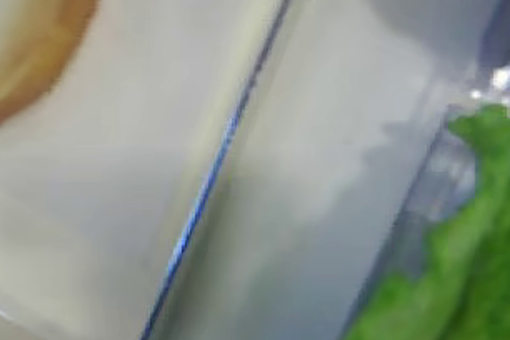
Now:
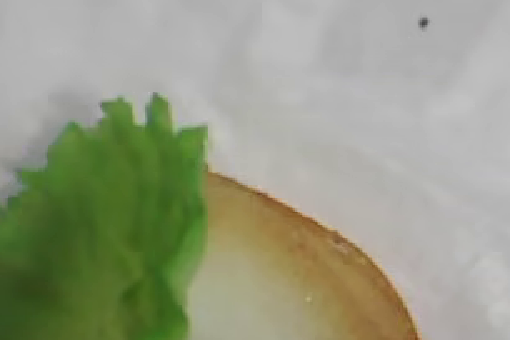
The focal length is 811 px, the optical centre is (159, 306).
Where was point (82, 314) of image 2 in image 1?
out of view
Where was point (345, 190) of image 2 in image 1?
out of view
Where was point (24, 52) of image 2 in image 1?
out of view
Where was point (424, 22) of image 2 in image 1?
out of view
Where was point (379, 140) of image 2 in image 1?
out of view
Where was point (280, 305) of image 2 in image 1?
out of view
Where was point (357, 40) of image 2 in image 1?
out of view
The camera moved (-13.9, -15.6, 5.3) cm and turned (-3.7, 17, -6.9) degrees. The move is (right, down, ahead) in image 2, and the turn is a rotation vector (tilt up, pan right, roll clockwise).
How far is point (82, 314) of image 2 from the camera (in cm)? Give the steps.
In image 1: out of view, so can't triangulate
Depth by eye ≈ 16.9 cm
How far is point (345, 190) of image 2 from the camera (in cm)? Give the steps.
In image 1: out of view, so can't triangulate
Depth by eye ≈ 18.4 cm
